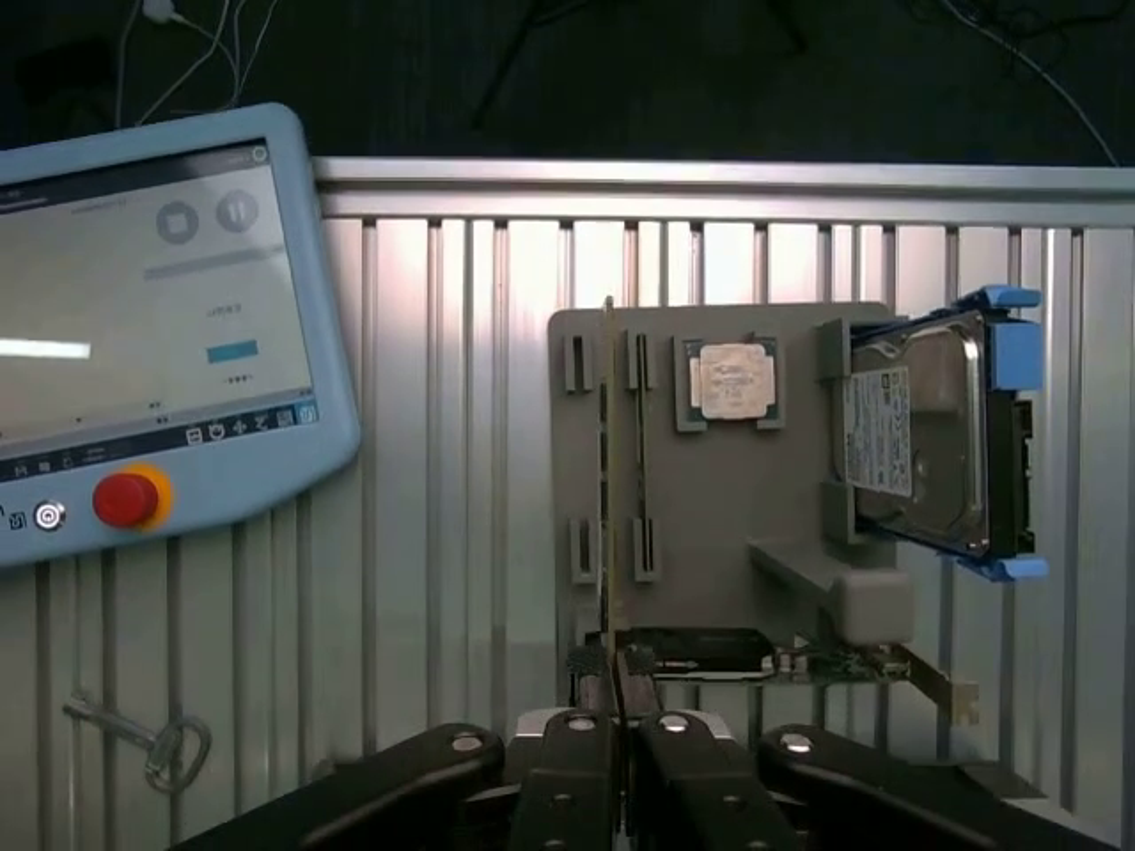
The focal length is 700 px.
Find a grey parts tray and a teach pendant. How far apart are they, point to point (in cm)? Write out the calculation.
Grey parts tray: pixel (710, 530), depth ≈ 42.0 cm
Teach pendant: pixel (160, 318), depth ≈ 39.1 cm
Offset in the image plane ≈ 33.9 cm
Depth offset = 42.0 − 39.1 = 2.9 cm
Distance = √(offset in the image plane² + depth offset²) = √(33.9² + 2.9²) = 34.0 cm
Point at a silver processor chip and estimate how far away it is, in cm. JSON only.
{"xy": [735, 382], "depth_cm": 40.6}
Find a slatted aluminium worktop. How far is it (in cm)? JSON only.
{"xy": [444, 530], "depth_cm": 42.3}
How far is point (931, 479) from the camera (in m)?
0.308
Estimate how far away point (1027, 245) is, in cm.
43.0
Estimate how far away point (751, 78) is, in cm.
124.2
